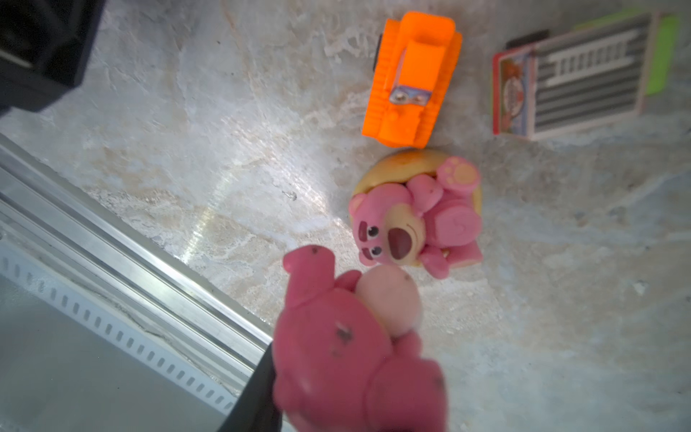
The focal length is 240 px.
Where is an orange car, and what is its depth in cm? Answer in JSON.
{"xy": [399, 71], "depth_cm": 8.1}
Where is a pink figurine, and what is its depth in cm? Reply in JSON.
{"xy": [416, 221], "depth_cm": 9.7}
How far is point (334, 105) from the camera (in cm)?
11.8
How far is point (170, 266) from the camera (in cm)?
18.1
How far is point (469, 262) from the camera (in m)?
0.11
